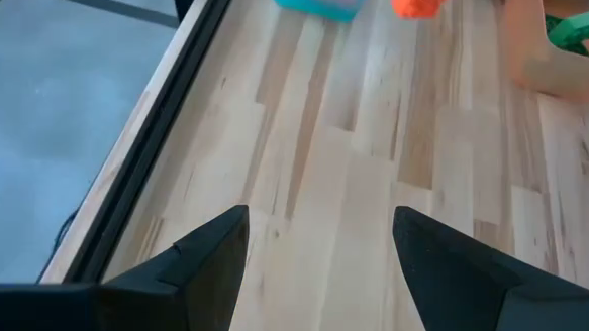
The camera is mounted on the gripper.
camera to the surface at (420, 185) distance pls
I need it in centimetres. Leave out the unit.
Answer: 34.1
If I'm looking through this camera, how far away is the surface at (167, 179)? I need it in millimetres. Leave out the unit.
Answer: 312
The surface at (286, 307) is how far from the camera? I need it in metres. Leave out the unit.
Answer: 0.278
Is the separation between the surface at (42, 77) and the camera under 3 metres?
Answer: yes
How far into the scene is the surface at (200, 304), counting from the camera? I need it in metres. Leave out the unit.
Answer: 0.065
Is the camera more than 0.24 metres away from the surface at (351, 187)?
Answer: yes
